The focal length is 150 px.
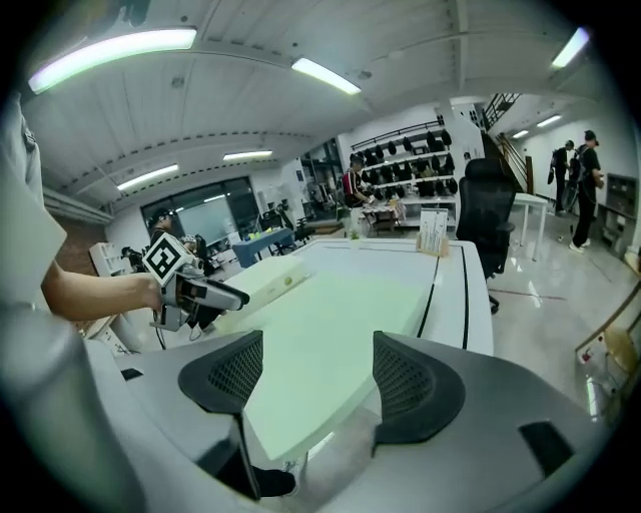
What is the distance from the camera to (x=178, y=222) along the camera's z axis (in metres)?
3.498

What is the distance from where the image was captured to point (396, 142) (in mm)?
2235

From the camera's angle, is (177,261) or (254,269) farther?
(254,269)

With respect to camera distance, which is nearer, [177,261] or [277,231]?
[177,261]

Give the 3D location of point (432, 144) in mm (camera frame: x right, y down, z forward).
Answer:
(1962, -1937, 1852)

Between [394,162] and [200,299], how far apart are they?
131.40 inches

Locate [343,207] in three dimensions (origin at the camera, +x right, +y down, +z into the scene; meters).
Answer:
(0.521, -1.013, 2.939)

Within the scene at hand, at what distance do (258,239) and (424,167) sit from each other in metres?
3.039

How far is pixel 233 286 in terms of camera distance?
46.9 centimetres

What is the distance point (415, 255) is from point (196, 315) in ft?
1.976

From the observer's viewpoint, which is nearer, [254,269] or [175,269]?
[175,269]

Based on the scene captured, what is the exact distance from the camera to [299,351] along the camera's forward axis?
25.4 centimetres

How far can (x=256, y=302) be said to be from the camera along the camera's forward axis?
396mm

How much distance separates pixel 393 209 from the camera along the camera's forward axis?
221.4cm

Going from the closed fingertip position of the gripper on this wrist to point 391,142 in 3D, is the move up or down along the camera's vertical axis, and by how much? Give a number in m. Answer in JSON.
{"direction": "up", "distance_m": 2.195}

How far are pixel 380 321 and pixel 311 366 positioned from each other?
15.0 cm

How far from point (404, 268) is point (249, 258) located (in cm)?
195.3

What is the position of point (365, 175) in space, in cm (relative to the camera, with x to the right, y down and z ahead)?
(102.8, -176.8, 293.9)

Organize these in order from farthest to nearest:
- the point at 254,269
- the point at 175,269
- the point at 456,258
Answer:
the point at 254,269, the point at 456,258, the point at 175,269

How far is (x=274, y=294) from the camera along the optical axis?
0.435 m

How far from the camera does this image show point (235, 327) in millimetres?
353

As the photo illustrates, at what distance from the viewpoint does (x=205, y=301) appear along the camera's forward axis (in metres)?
0.207

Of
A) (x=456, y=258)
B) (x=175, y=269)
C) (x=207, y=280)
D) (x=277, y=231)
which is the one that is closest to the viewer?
(x=175, y=269)

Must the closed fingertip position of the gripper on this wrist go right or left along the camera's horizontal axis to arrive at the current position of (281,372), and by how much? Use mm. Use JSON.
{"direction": "left", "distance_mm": 53}

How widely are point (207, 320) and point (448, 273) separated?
0.557 metres

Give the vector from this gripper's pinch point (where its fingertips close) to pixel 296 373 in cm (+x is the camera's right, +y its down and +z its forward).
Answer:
(-2.6, 13.6, 10.6)

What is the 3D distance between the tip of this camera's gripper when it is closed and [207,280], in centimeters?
25.4
